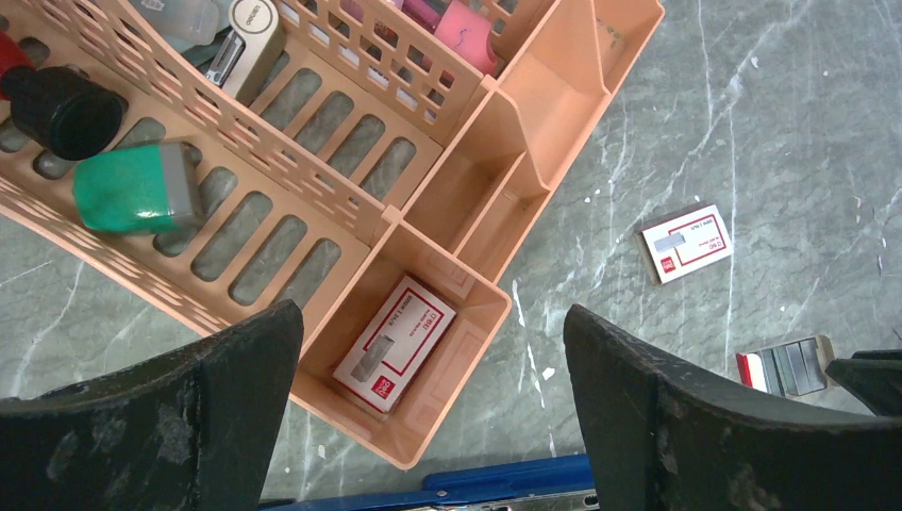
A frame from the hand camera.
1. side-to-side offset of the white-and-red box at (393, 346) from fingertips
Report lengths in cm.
In the left-right direction, the white-and-red box at (393, 346) is displaced from the claw by 2.6cm left.
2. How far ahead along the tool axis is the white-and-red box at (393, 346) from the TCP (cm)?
To be level with the white-and-red box at (393, 346), the gripper must still advance 4.3cm.
